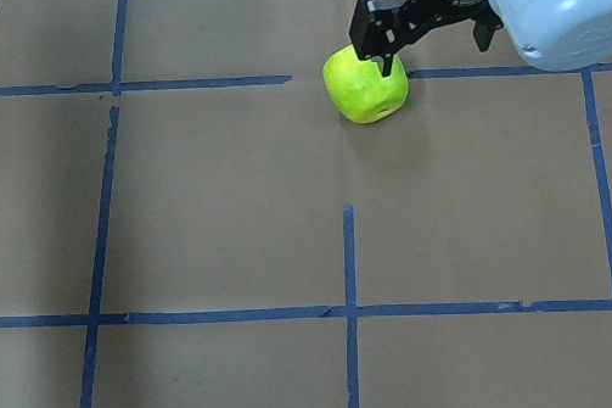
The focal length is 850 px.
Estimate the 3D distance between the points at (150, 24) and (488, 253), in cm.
42.8
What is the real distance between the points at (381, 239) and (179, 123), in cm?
23.7
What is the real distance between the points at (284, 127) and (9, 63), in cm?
30.8
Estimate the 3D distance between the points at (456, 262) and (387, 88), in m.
0.176
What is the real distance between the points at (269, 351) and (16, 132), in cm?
34.6
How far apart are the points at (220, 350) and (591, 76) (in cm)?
45.5
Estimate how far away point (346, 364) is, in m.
0.766
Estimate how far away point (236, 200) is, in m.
0.836
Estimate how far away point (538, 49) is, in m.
0.447
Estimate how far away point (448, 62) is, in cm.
88.3
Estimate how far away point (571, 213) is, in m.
0.812
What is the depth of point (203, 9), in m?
0.925
